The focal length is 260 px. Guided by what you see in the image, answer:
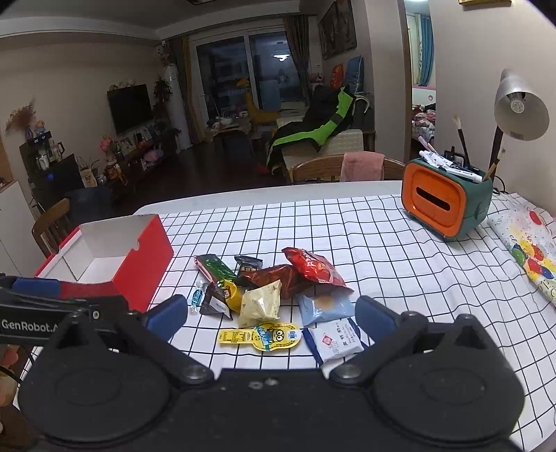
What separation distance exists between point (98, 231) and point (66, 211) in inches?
33.83

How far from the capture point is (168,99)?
395.6 cm

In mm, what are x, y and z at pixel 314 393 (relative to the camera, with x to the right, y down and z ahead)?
(10, 35, 50)

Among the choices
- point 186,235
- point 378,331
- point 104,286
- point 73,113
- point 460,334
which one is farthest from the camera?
point 73,113

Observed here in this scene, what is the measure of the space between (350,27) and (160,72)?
3667 mm

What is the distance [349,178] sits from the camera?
35.17 inches

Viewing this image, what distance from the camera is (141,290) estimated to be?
425mm

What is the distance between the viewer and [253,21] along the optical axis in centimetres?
356.9

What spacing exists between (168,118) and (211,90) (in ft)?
3.359

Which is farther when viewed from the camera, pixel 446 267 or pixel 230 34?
pixel 230 34

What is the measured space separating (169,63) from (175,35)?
1.898 feet

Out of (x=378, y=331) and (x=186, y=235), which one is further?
(x=186, y=235)

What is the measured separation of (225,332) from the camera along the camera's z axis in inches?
14.35

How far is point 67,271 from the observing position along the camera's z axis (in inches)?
19.18

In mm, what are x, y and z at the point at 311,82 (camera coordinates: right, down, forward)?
(744, -2871, 4131)

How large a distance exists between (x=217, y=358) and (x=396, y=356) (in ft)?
1.080

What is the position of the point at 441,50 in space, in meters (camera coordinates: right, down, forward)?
(0.771, -0.848, 0.739)

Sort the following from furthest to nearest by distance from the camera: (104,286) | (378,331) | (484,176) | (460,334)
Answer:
1. (484,176)
2. (104,286)
3. (378,331)
4. (460,334)

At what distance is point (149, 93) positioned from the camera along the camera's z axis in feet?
11.940

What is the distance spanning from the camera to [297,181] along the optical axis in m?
0.912

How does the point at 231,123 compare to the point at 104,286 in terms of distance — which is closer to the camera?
the point at 104,286

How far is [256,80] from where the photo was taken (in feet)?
14.051

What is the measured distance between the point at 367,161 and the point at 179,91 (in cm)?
457.4
